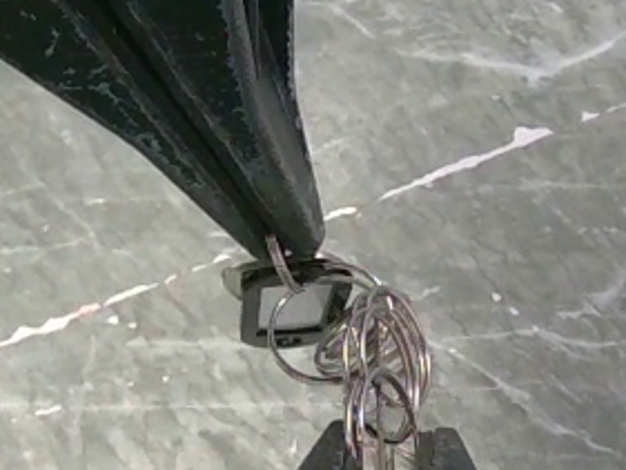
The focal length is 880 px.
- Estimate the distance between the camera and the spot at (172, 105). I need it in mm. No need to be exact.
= 129
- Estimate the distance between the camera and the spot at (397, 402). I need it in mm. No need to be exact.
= 146
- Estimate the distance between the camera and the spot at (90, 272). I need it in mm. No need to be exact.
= 413
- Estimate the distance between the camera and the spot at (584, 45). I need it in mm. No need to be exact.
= 476
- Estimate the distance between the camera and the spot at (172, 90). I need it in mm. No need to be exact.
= 126
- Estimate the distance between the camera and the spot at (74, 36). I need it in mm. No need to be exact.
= 116
